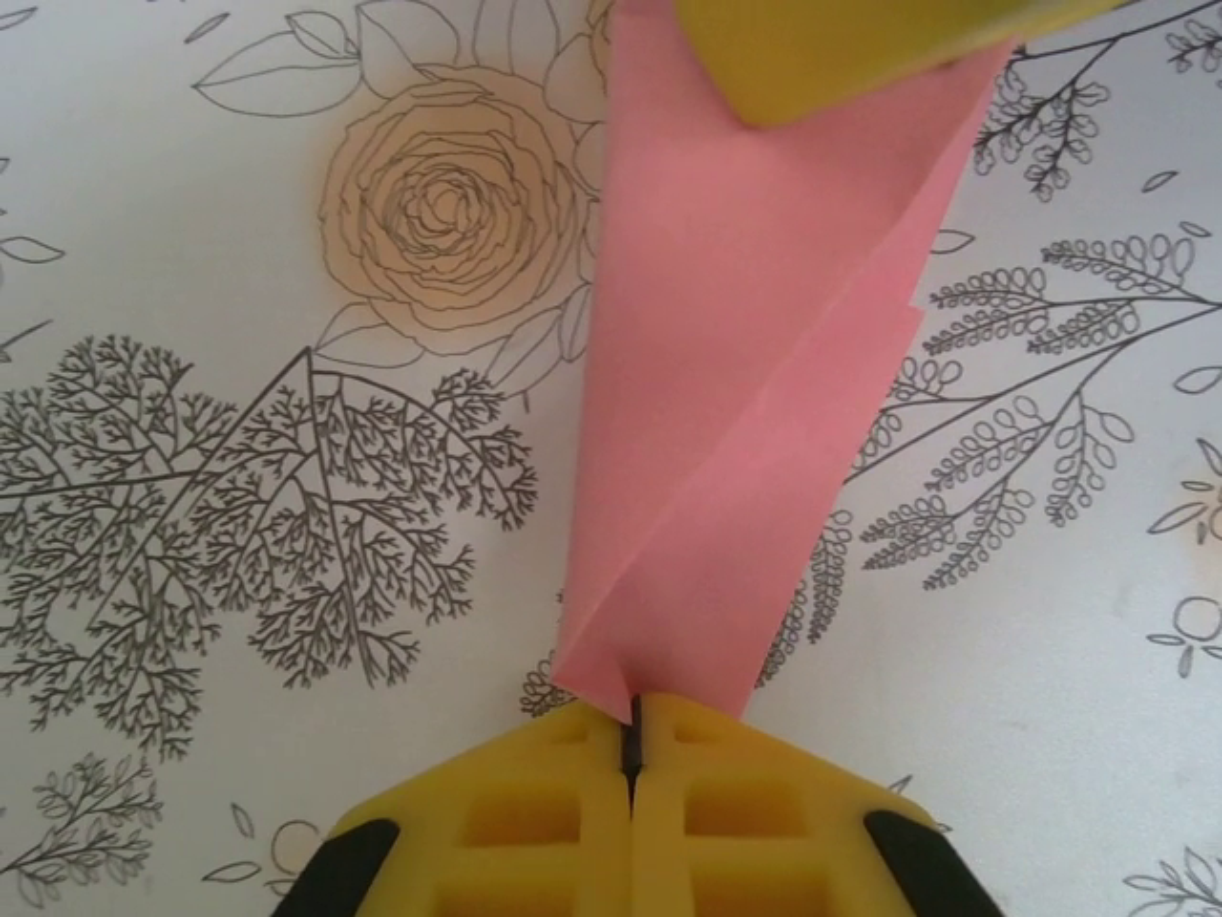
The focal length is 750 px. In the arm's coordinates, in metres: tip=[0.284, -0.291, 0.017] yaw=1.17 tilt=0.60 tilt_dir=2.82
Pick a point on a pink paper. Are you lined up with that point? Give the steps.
Pink paper: pixel (760, 258)
Going straight down, the gripper lands at: (633, 726)
Gap right in the picture ≈ 0.015 m
Gap up in the picture ≈ 0.049 m
Picture right, in the arm's axes = (cos(yaw), sin(yaw)) = (cos(1.17), sin(1.17)) = (0.390, 0.921)
Picture up, in the arm's axes = (-sin(yaw), cos(yaw)) = (-0.921, 0.390)
Move = gap right × picture right + gap up × picture up = 0.015 × (0.390, 0.921) + 0.049 × (-0.921, 0.390) = (-0.039, 0.033) m
New position = tip + move = (0.284, -0.291) + (-0.039, 0.033) = (0.245, -0.258) m
Distance to move = √((-0.039)² + 0.033²) = 0.051 m
Lined up (within 0.02 m)? 0.051 ≥ 0.02, so no
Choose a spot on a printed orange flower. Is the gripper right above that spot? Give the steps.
Printed orange flower: pixel (455, 205)
Going straight down, the gripper lands at: (633, 726)
Gap right in the picture ≈ -0.024 m
Gap up in the picture ≈ 0.072 m
Picture right, in the arm's axes = (cos(yaw), sin(yaw)) = (cos(1.17), sin(1.17)) = (0.390, 0.921)
Picture up, in the arm's axes = (-sin(yaw), cos(yaw)) = (-0.921, 0.390)
Move = gap right × picture right + gap up × picture up = -0.024 × (0.390, 0.921) + 0.072 × (-0.921, 0.390) = (-0.076, 0.006) m
New position = tip + move = (0.284, -0.291) + (-0.076, 0.006) = (0.208, -0.285) m
Distance to move = √((-0.076)² + 0.006²) = 0.076 m
Lined up (within 0.02 m)? 0.076 ≥ 0.02, so no
